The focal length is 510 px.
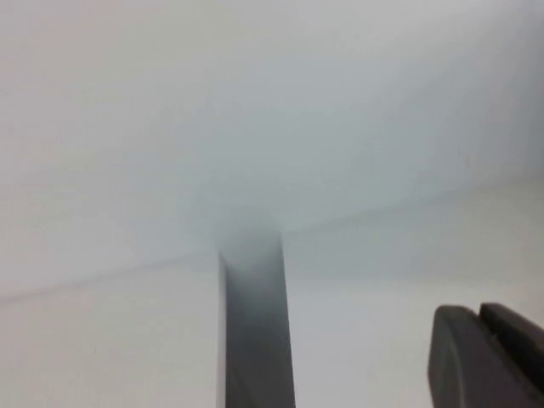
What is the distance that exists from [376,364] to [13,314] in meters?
0.535

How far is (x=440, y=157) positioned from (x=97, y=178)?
17.51 inches

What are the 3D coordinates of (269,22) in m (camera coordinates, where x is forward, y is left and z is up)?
(0.550, 0.000, 0.201)

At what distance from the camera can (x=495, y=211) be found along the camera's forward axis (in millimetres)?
674

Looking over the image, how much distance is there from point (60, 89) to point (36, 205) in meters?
0.175

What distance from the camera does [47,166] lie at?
640mm

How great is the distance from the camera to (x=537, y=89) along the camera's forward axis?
2.054 feet

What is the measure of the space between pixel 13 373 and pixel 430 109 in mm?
629

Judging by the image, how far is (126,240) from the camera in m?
0.723

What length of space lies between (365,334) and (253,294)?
0.258 meters

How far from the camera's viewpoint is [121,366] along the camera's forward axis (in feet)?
2.076

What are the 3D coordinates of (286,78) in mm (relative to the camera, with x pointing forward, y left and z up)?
(592, -21, 153)

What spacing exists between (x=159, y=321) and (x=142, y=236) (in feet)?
0.404

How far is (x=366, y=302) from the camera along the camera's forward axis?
24.33 inches

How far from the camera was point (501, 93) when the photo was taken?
0.625 metres

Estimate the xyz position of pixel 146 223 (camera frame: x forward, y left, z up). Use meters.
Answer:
(0.706, 0.168, -0.017)

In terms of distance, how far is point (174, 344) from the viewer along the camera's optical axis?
2.091ft

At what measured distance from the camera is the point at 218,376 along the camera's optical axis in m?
0.592
